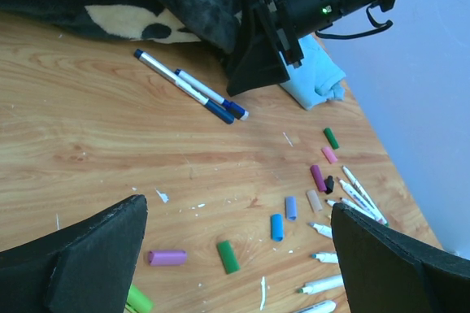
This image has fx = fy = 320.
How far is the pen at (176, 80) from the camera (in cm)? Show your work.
Actual span ≈ 14.2 cm
Edge pixels: (135, 51), (233, 121)
Span in pixels = √((233 - 135)² + (121 - 51)²) = 120 px
Distance = focal length · actual span / span in pixels = 320 · 14.2 / 120 = 37.9 cm
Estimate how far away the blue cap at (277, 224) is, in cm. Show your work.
Actual span ≈ 3.1 cm
Edge pixels: (277, 214), (277, 241)
Span in pixels = 241 - 214 = 27 px
Distance = focal length · actual span / span in pixels = 320 · 3.1 / 27 = 36.7 cm
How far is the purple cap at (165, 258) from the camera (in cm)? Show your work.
Actual span ≈ 3.2 cm
Edge pixels: (147, 258), (186, 258)
Span in pixels = 186 - 147 = 39 px
Distance = focal length · actual span / span in pixels = 320 · 3.2 / 39 = 26.3 cm
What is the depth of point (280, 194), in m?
0.41
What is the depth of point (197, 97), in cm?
39.2
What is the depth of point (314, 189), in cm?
47.1
